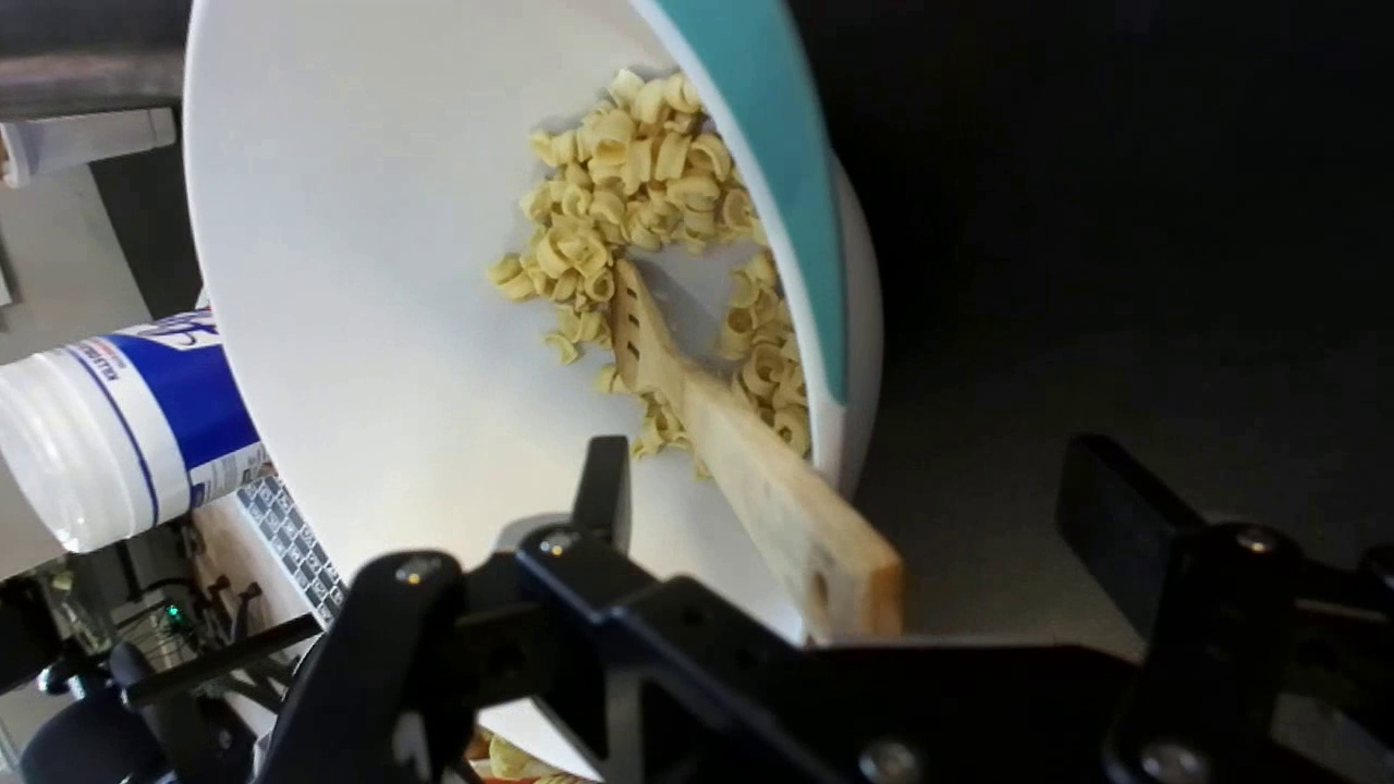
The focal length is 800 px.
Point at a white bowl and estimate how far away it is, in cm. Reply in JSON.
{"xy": [365, 105], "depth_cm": 30.8}
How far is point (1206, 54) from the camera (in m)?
0.23
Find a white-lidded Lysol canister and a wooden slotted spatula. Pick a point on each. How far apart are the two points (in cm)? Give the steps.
White-lidded Lysol canister: pixel (127, 433), depth ≈ 40.0 cm
Wooden slotted spatula: pixel (834, 564), depth ≈ 13.4 cm
Difference in the image plane ≈ 30.9 cm
Depth difference = 40.0 - 13.4 = 26.6 cm
Straight-line distance = sqrt(difference in the image plane^2 + depth difference^2) = sqrt(30.9^2 + 26.6^2) = 40.8 cm
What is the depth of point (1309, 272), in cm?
23.8
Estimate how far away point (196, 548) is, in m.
3.51
